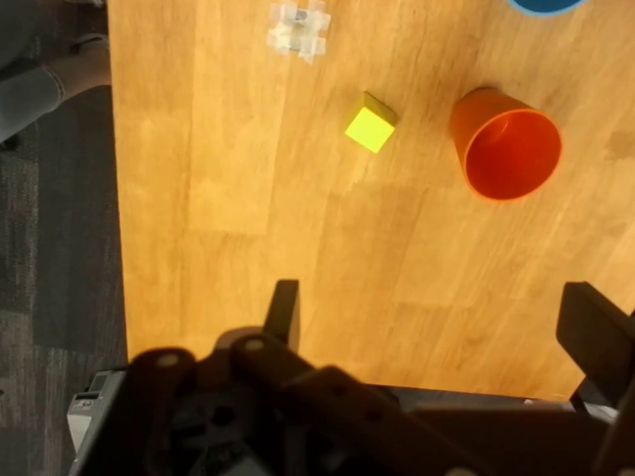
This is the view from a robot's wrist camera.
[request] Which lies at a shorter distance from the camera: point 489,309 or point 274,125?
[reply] Point 274,125
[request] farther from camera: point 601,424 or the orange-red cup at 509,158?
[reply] The orange-red cup at 509,158
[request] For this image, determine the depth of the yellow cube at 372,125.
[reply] Approx. 408 millimeters
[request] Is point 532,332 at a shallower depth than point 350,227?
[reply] No
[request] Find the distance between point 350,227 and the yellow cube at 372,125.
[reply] Approx. 126 millimeters
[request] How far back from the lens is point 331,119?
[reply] Approx. 434 millimeters
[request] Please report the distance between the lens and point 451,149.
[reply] Approx. 451 millimeters
